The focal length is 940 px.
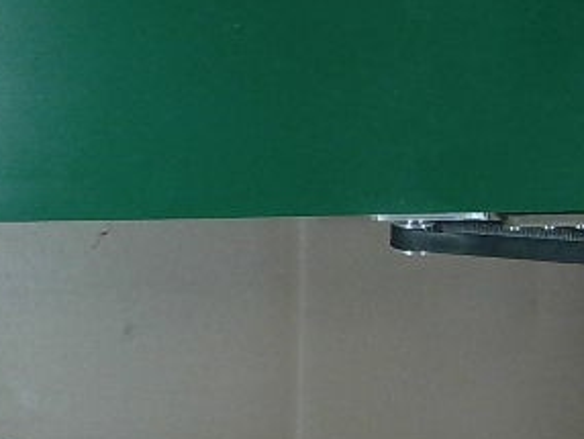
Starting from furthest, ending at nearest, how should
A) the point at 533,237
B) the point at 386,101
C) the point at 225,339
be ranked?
1. the point at 225,339
2. the point at 533,237
3. the point at 386,101

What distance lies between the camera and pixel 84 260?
0.47 m

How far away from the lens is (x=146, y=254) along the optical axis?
47.1 centimetres

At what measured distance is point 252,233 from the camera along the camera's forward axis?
0.47m

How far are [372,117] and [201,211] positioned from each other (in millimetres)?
81

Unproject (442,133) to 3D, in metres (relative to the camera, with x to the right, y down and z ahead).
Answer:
(0.062, -0.035, 0.390)

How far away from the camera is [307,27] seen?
0.37m

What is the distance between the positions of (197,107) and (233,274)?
4.77 inches

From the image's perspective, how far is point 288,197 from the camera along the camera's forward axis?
1.292 ft

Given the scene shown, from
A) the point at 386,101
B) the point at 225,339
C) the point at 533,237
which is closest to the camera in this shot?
the point at 386,101

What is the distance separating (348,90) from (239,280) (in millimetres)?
135

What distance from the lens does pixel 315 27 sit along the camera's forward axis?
375 millimetres

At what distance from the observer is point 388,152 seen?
0.39 meters

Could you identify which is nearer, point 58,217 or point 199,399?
point 58,217

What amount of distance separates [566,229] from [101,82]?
0.21 metres

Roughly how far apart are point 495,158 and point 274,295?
14.2 centimetres

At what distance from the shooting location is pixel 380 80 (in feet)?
1.25

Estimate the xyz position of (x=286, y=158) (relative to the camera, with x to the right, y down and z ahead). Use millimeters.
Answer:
(-2, -25, 389)

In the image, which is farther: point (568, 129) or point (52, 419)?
point (52, 419)

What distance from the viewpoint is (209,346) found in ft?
1.60

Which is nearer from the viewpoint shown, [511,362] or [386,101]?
[386,101]

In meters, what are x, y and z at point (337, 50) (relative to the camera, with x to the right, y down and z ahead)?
(0.019, -0.068, 0.378)

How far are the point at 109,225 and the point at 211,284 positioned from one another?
5.9 cm
